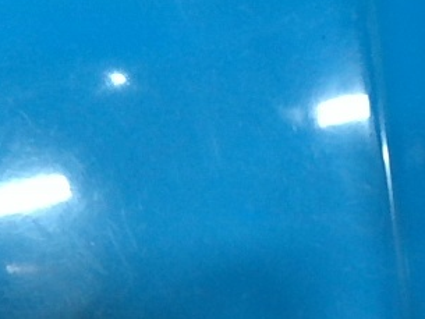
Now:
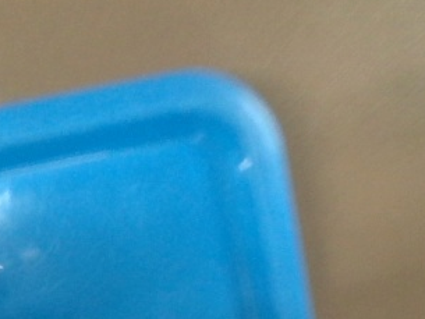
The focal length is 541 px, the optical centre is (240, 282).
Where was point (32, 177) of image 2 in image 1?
out of view
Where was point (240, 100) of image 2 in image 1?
out of view
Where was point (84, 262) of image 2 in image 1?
[115, 124]
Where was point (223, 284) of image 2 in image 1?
[353, 176]
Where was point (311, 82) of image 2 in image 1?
out of view
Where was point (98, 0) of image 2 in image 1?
out of view
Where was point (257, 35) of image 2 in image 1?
out of view
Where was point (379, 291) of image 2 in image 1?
out of view
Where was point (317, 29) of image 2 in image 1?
out of view
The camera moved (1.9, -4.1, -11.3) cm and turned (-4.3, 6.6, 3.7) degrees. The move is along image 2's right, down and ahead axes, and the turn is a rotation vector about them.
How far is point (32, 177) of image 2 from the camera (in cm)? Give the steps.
Same point in image 1: out of view, so can't triangulate
Estimated depth ≈ 23.9 cm
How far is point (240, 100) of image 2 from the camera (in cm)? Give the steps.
Same point in image 1: out of view, so can't triangulate
Estimated depth ≈ 20.8 cm
